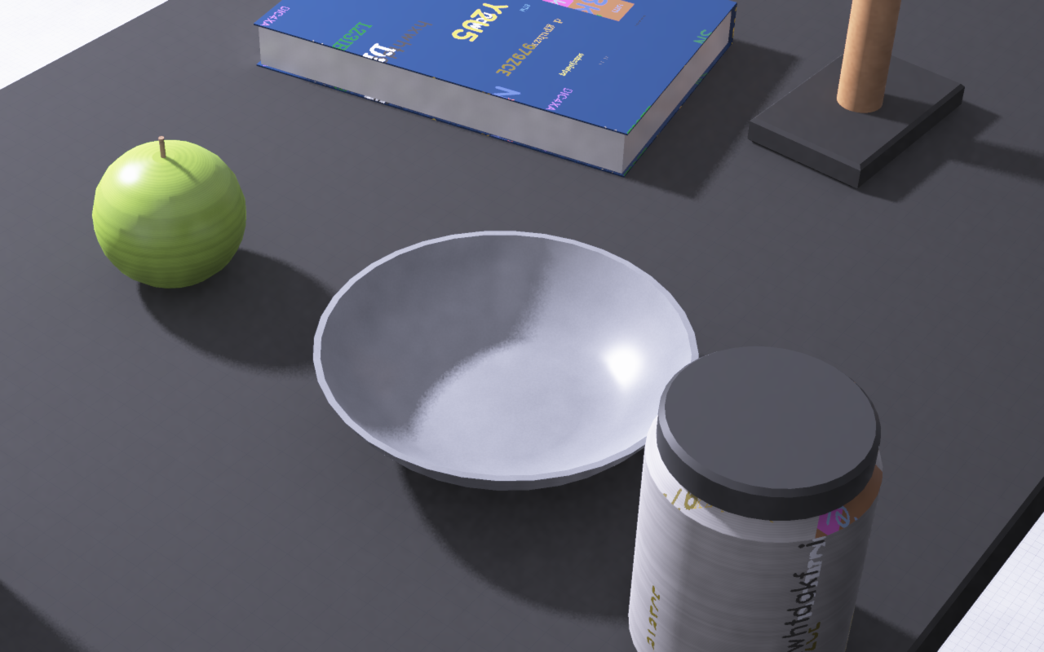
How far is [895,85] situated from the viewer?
984 millimetres

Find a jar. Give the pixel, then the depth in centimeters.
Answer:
[754, 506], 60.6 centimeters

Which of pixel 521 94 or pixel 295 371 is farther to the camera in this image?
pixel 521 94

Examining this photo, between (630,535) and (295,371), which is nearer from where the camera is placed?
(630,535)

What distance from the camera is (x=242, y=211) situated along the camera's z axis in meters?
0.84

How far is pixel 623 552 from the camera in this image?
0.73 meters

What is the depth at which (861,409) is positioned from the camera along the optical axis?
0.63 metres

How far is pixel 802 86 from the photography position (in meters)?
0.98

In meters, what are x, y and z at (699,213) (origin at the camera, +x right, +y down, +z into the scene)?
(0.088, -0.056, 0.914)

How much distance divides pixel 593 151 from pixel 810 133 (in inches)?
4.45

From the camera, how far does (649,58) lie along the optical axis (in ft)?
3.20

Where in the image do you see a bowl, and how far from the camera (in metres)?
(502, 358), 0.818 metres

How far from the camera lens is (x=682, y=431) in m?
0.62

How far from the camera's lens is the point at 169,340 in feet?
2.71

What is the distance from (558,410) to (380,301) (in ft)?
0.31

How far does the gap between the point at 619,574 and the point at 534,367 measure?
124mm

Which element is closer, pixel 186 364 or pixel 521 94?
pixel 186 364

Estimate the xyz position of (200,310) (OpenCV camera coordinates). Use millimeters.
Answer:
(-148, -7, 845)

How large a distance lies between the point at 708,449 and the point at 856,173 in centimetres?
34.9
